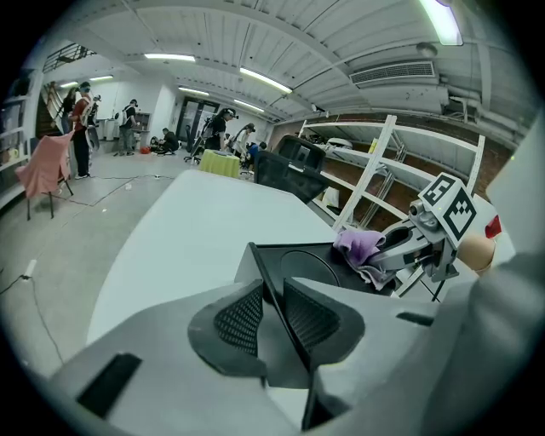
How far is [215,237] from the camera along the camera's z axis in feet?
0.86

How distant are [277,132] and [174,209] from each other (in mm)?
6198

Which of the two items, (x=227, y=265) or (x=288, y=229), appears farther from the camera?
(x=288, y=229)

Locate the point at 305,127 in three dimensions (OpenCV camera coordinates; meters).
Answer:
(0.708, -1.960, 2.458)

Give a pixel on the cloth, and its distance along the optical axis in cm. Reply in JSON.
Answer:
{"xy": [362, 249], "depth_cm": 17.6}

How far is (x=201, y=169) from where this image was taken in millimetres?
1856

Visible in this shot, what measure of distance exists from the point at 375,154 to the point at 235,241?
1.68 metres

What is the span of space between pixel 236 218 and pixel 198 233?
0.12 m

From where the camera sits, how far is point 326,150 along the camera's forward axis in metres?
1.88

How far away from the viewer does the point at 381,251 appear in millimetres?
164

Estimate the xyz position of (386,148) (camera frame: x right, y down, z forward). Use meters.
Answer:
(1.770, -1.062, 1.487)

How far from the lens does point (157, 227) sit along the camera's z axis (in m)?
0.21

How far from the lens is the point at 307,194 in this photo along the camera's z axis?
90.3 cm

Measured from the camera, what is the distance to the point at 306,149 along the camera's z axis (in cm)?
66.9

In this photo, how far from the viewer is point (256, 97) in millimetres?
3763

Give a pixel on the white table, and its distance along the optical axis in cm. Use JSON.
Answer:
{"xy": [183, 239], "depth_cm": 21.9}

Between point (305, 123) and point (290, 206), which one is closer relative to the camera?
point (290, 206)

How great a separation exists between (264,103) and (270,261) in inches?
233.29
